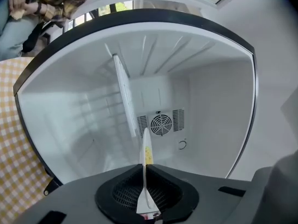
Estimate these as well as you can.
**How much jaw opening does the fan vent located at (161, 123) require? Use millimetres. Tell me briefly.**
Roughly 82 mm.

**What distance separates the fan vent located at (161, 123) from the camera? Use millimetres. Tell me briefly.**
Estimated at 299 mm.

